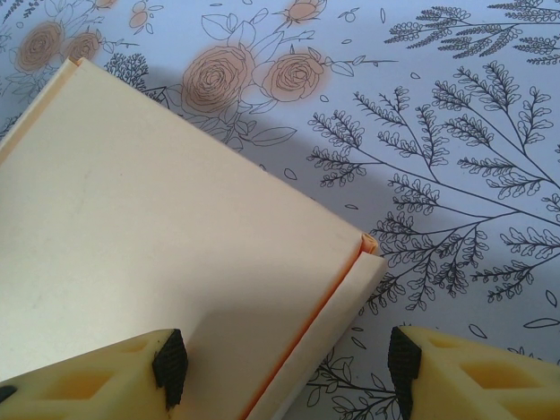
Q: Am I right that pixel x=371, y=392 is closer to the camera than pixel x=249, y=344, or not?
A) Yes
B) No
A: B) No
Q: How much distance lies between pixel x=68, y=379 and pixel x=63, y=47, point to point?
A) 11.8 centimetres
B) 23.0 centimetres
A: B) 23.0 centimetres
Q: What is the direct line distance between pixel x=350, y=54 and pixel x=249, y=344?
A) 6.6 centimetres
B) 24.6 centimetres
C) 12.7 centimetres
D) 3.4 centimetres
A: C) 12.7 centimetres
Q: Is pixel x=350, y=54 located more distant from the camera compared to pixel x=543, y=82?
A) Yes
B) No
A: A) Yes
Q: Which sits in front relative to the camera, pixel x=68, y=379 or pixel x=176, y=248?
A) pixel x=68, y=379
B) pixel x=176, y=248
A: A) pixel x=68, y=379
